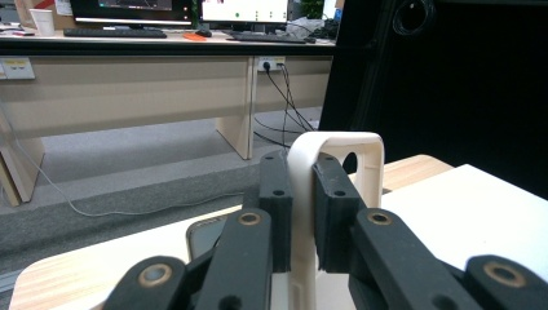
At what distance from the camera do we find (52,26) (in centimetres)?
123.7

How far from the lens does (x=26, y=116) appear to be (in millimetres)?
1232

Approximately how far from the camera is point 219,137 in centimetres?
216.0

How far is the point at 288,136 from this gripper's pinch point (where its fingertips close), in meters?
2.117

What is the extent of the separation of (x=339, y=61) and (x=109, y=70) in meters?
1.099

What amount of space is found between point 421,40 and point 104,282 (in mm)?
1370

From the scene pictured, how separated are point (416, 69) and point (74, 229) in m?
1.685

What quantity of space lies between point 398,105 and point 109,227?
1468 mm

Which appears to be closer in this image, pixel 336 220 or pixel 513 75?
pixel 336 220

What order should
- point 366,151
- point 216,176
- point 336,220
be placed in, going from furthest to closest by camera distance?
point 216,176
point 366,151
point 336,220

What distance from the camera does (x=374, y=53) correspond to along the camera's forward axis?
4.497 ft

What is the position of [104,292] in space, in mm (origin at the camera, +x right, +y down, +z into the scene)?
(-180, 145, 295)

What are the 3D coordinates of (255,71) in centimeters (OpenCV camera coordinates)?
(-10.5, -47.7, 159.7)

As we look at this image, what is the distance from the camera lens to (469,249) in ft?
1.281

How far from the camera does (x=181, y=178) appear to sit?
5.397ft

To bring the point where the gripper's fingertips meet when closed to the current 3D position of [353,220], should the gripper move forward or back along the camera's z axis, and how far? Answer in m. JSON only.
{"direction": "back", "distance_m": 0.036}

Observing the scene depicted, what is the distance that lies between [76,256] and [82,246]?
1.013 m

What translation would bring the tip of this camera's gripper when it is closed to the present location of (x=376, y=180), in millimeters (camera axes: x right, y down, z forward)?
(52, 7, 54)

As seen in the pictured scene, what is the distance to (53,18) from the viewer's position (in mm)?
1384

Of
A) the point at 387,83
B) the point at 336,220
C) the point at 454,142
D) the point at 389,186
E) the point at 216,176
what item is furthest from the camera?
the point at 216,176

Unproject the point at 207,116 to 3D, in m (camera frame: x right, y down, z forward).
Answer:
(-0.385, -0.224, 1.630)

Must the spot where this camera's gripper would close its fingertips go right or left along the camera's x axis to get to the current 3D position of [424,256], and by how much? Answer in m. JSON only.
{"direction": "right", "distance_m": 0.021}

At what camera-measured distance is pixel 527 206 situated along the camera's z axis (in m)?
0.493

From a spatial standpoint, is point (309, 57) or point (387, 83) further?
point (309, 57)

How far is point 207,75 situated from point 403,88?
99.4 cm

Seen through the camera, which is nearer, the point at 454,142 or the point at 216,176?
the point at 454,142

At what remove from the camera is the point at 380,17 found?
131.1 centimetres
